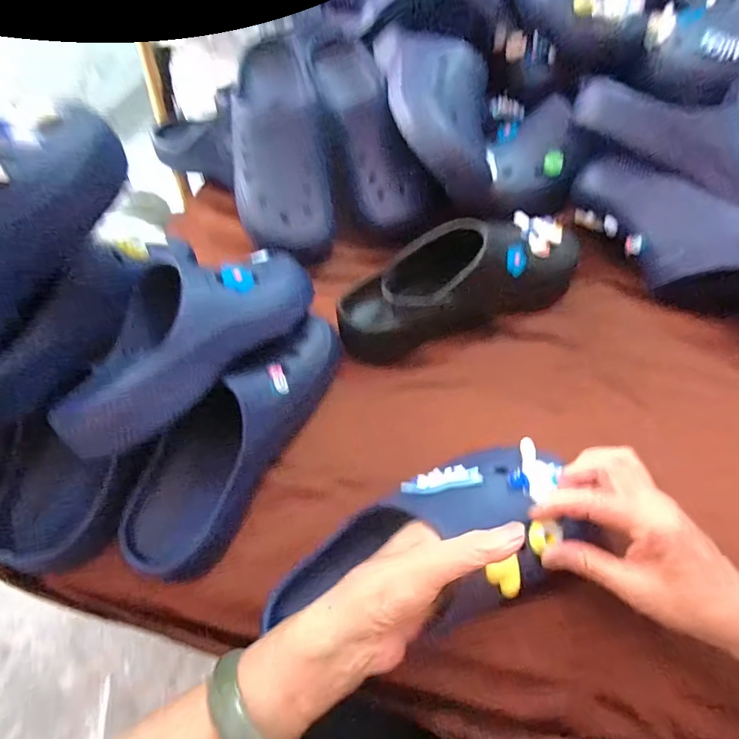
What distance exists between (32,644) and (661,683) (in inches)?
41.08

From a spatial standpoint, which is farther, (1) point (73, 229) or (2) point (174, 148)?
(2) point (174, 148)

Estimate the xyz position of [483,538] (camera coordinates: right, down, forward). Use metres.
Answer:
(0.066, 0.098, 0.259)

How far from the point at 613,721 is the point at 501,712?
0.243 ft

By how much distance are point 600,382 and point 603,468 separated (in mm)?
164

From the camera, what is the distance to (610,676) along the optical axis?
1.017ft

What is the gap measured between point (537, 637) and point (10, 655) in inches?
40.18

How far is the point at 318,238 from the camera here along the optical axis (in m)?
0.531

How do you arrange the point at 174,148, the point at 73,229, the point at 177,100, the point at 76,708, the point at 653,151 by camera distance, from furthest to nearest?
the point at 177,100 → the point at 76,708 → the point at 174,148 → the point at 653,151 → the point at 73,229

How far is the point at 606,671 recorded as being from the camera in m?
0.311

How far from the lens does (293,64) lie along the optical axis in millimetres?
576

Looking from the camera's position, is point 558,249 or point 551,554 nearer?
point 551,554

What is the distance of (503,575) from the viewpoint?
291 mm

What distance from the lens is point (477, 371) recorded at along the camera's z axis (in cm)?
46.8

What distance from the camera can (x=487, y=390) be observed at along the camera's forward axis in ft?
1.504

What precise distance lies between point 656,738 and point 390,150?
583 mm

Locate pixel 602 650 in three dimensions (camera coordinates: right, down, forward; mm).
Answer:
(165, 199, 315)

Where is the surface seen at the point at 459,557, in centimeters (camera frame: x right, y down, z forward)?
(5.1, 10.6, 25.0)

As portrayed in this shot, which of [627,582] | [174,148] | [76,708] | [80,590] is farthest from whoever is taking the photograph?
[76,708]

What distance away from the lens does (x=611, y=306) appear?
18.53 inches

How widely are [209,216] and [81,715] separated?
89.3 centimetres

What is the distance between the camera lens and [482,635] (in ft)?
1.098

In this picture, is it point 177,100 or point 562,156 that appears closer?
point 562,156
